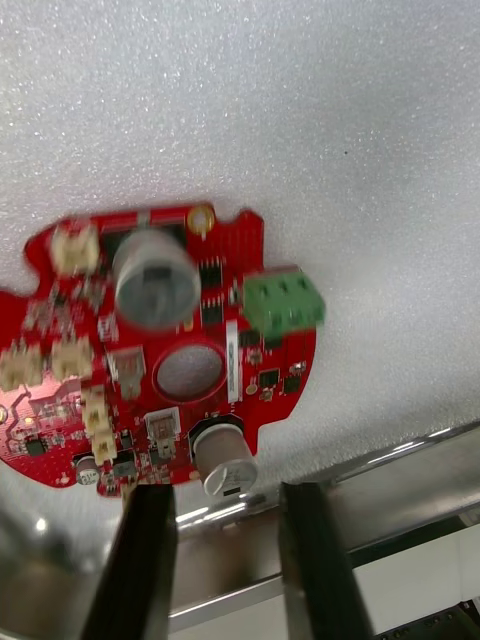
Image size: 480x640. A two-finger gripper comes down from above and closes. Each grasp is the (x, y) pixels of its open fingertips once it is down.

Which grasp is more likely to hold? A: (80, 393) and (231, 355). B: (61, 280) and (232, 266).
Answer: B

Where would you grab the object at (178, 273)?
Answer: [[69, 311], [232, 247]]

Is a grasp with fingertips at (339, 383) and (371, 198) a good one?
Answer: No

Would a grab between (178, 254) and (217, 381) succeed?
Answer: No

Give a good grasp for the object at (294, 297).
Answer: [[274, 236], [280, 355]]

